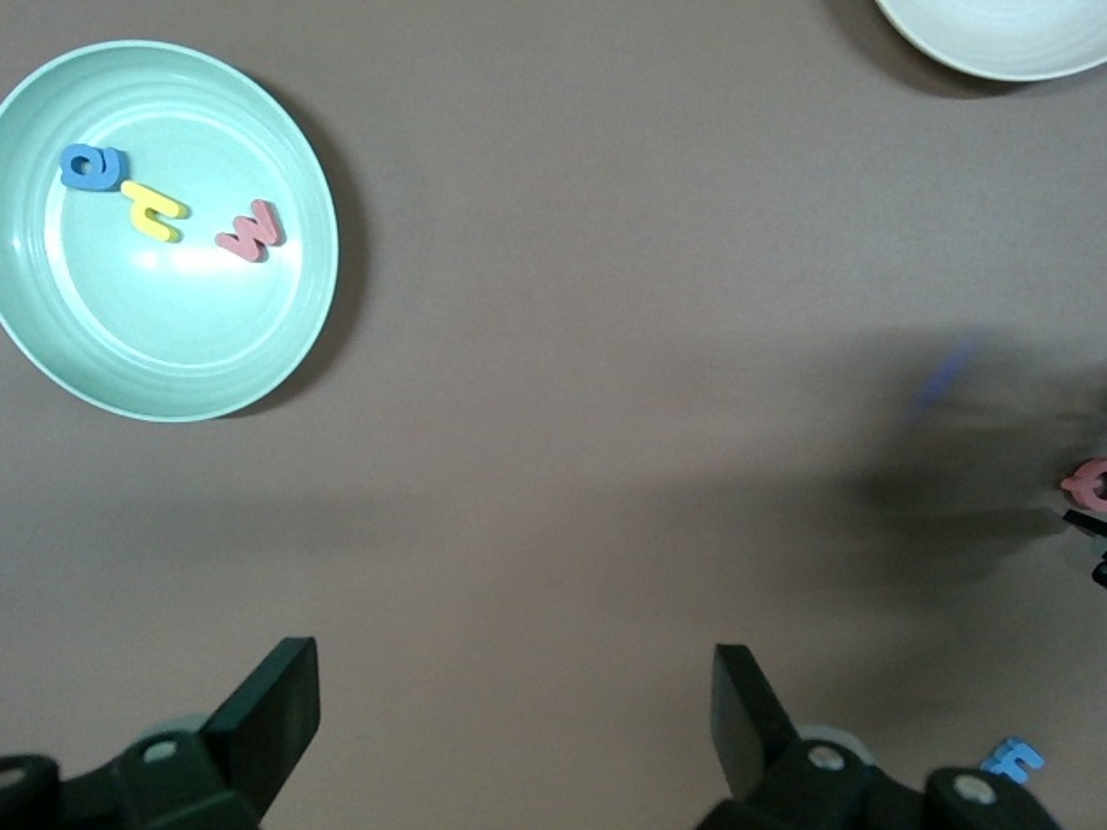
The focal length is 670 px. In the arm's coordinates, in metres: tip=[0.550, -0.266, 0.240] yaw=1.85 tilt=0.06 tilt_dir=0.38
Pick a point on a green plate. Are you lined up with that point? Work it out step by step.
Green plate: at (175, 353)
Going straight down, the gripper lands at: (539, 466)
Gap right in the image ~ -0.211 m
Gap up in the image ~ 0.075 m
Image right, in the arm's axes = (cos(yaw), sin(yaw)) = (cos(1.85), sin(1.85)) = (-0.276, 0.961)
Image up, in the arm's axes = (-sin(yaw), cos(yaw)) = (-0.961, -0.276)
Move = gap right * image right + gap up * image up = -0.211 * (-0.276, 0.961) + 0.075 * (-0.961, -0.276) = (-0.014, -0.223) m
Target = tip + move = (0.550, -0.266) + (-0.014, -0.223) = (0.536, -0.489) m
Length of the move = sqrt((-0.014)**2 + (-0.223)**2) = 0.223 m
Lined up (within 0.02 m)? 0.223 >= 0.02, so no
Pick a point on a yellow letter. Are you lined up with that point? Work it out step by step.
Yellow letter: at (153, 208)
Going straight down, the gripper lands at: (539, 466)
Gap right in the image ~ -0.212 m
Gap up in the image ~ 0.156 m
Image right, in the arm's axes = (cos(yaw), sin(yaw)) = (cos(1.85), sin(1.85)) = (-0.276, 0.961)
Image up, in the arm's axes = (-sin(yaw), cos(yaw)) = (-0.961, -0.276)
Move = gap right * image right + gap up * image up = -0.212 * (-0.276, 0.961) + 0.156 * (-0.961, -0.276) = (-0.091, -0.247) m
Target = tip + move = (0.550, -0.266) + (-0.091, -0.247) = (0.459, -0.513) m
Length of the move = sqrt((-0.091)**2 + (-0.247)**2) = 0.263 m
Lined up (within 0.02 m)? 0.263 >= 0.02, so no
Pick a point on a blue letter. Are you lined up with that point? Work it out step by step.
Blue letter: at (90, 166)
Going straight down, the gripper lands at: (539, 466)
Gap right in the image ~ -0.246 m
Gap up in the image ~ 0.180 m
Image right, in the arm's axes = (cos(yaw), sin(yaw)) = (cos(1.85), sin(1.85)) = (-0.276, 0.961)
Image up, in the arm's axes = (-sin(yaw), cos(yaw)) = (-0.961, -0.276)
Move = gap right * image right + gap up * image up = -0.246 * (-0.276, 0.961) + 0.180 * (-0.961, -0.276) = (-0.105, -0.286) m
Target = tip + move = (0.550, -0.266) + (-0.105, -0.286) = (0.445, -0.552) m
Length of the move = sqrt((-0.105)**2 + (-0.286)**2) = 0.305 m
Lined up (within 0.02 m)? 0.305 >= 0.02, so no
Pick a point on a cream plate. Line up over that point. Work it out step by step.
Cream plate: at (1004, 44)
Going straight down, the gripper lands at: (539, 466)
Gap right in the image ~ 0.254 m
Gap up in the image ~ 0.229 m
Image right, in the arm's axes = (cos(yaw), sin(yaw)) = (cos(1.85), sin(1.85)) = (-0.276, 0.961)
Image up, in the arm's axes = (-sin(yaw), cos(yaw)) = (-0.961, -0.276)
Move = gap right * image right + gap up * image up = 0.254 * (-0.276, 0.961) + 0.229 * (-0.961, -0.276) = (-0.290, 0.181) m
Target = tip + move = (0.550, -0.266) + (-0.290, 0.181) = (0.260, -0.085) m
Length of the move = sqrt((-0.290)**2 + 0.181**2) = 0.342 m
Lined up to begin with (within 0.02 m)? 0.342 >= 0.02, so no
